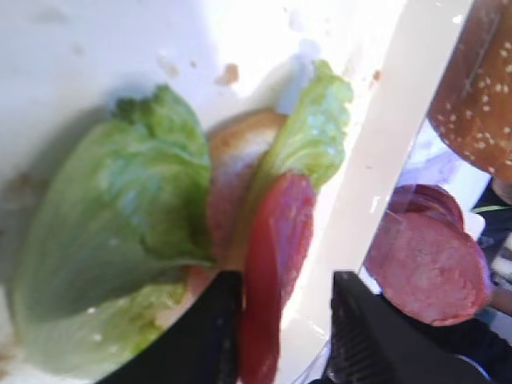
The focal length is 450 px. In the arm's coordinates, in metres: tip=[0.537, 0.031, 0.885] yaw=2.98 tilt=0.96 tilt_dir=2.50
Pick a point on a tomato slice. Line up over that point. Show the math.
Tomato slice: pixel (273, 276)
Where the gripper would land: (208, 249)
Error right in the image ≈ -0.003 m
Error up in the image ≈ 0.013 m (measured in the arm's xy plane; from this camera angle, the point appears below the landing spot)
Image right, in the arm's axes = (cos(yaw), sin(yaw)) = (cos(2.98), sin(2.98)) = (-0.987, 0.161)
Image up, in the arm's axes = (-sin(yaw), cos(yaw)) = (-0.161, -0.987)
Move = error right × image right + error up × image up = -0.003 × (-0.987, 0.161) + 0.013 × (-0.161, -0.987) = (0.001, -0.013) m
New position = tip + move = (0.537, 0.031) + (0.001, -0.013) = (0.538, 0.018) m
Distance to move = √(0.001² + (-0.013)²) = 0.013 m
Lined up already (within 0.02 m)? 0.013 < 0.02, so yes
